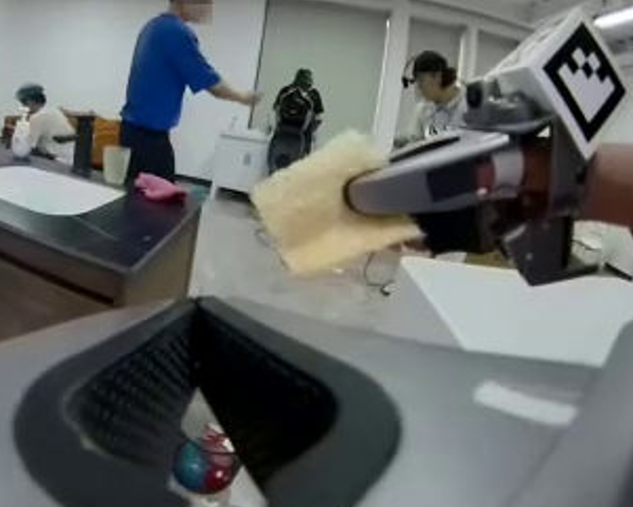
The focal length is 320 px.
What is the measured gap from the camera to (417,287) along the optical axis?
44.95 inches

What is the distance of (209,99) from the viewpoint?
3.412 m

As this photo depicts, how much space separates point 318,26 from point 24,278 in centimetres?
411.6

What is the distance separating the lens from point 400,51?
3.469m

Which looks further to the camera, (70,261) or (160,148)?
(160,148)

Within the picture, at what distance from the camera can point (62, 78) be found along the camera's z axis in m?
2.898

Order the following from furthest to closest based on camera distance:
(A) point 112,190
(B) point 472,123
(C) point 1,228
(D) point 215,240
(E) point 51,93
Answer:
(E) point 51,93 > (D) point 215,240 > (A) point 112,190 > (C) point 1,228 > (B) point 472,123

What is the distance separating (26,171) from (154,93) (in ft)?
2.204

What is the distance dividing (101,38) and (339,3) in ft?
10.537

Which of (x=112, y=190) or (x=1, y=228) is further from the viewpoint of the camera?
(x=112, y=190)

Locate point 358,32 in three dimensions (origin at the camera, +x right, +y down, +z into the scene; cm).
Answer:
(71.3, -261.4, 345.3)

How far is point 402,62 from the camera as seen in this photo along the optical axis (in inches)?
138.43

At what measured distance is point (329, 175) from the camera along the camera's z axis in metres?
0.207

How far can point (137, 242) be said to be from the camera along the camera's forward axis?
0.483 m

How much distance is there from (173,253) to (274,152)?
7.976 feet

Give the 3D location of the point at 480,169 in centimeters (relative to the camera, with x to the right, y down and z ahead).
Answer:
(9.8, -4.3, 18.8)

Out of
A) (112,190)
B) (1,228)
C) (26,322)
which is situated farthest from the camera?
(112,190)

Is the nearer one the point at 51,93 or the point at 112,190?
the point at 112,190

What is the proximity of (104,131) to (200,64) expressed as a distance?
2917 millimetres

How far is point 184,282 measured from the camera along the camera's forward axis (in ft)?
2.864

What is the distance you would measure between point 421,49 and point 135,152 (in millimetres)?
3861

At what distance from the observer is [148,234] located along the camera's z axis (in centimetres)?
52.0

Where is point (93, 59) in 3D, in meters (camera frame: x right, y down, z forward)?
(-2.833, -2.485, 2.901)
